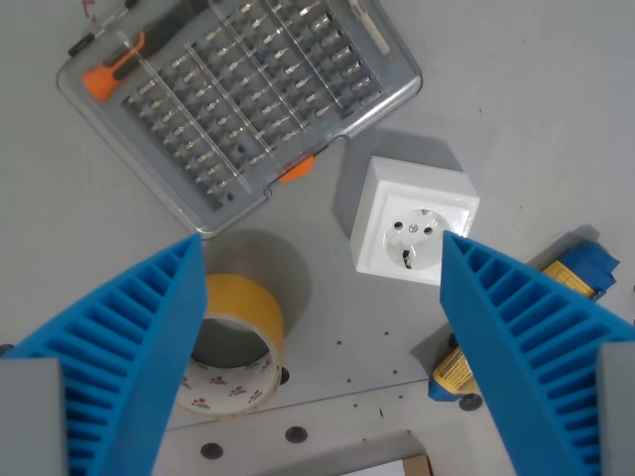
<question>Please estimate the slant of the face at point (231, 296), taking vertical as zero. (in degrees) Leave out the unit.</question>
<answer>1</answer>
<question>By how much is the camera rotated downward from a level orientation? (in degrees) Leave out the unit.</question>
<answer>64</answer>
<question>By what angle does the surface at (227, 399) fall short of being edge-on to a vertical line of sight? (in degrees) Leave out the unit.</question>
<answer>2</answer>
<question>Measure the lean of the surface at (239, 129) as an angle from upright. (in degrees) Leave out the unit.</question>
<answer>87</answer>
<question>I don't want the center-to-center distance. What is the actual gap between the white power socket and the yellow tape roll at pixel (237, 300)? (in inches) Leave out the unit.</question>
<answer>2.7</answer>
